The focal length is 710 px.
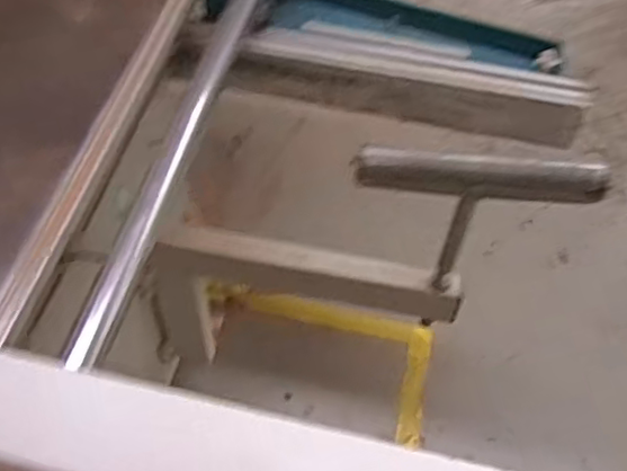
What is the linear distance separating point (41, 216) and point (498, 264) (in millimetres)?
1144

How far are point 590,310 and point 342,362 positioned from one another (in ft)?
1.916

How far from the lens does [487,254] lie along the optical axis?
1629 mm

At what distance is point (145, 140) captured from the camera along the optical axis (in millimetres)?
1107

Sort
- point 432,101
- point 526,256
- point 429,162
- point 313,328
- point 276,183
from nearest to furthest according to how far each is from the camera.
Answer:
point 429,162, point 432,101, point 313,328, point 526,256, point 276,183

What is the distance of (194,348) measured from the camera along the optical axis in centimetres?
138.7

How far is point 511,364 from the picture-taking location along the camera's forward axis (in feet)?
5.026

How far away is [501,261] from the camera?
1.631m

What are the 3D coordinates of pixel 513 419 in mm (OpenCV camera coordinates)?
(408, 375, 1468)

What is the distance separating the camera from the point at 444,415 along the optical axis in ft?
4.681

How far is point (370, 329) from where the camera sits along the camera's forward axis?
1.495 m

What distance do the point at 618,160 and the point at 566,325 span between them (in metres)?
0.503

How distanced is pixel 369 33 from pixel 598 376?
2.999 ft

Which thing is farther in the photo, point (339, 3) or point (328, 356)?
point (328, 356)

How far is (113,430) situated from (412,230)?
1354mm

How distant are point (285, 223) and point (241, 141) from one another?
0.235m

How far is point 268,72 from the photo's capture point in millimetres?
1062

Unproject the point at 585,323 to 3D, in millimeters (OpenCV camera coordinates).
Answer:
(605, 196, 1604)

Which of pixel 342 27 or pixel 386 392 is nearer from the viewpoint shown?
pixel 342 27

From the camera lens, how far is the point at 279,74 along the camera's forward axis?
106.2 centimetres

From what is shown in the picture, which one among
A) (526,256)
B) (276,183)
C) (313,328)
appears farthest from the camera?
(276,183)

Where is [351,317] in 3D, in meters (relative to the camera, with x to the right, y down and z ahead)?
(0.079, 0.170, 1.485)
